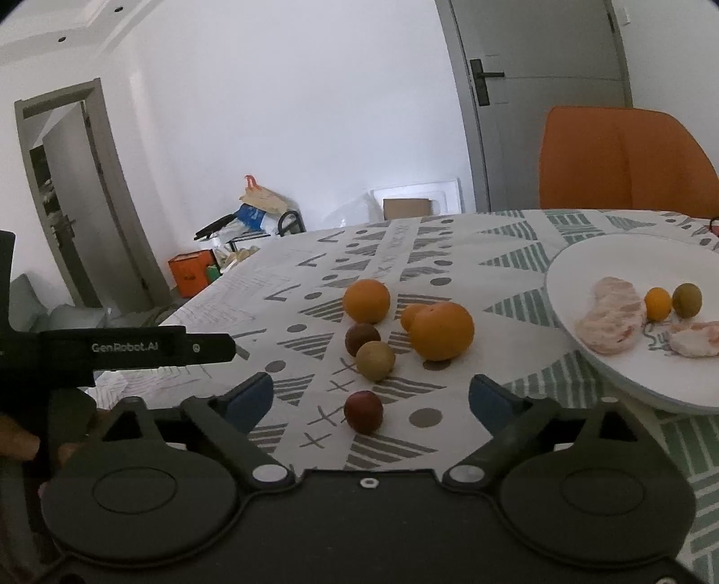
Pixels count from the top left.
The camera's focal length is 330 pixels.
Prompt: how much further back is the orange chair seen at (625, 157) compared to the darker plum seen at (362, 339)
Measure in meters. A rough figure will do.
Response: around 0.29 meters

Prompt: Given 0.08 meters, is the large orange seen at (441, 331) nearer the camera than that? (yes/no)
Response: no

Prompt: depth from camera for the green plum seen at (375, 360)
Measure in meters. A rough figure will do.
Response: around 0.21 meters

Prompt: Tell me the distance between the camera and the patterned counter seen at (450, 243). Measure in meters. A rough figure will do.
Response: around 0.37 meters

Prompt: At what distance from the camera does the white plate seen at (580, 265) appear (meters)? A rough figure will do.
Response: around 0.22 meters

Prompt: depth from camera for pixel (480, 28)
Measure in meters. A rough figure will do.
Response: around 1.08 meters

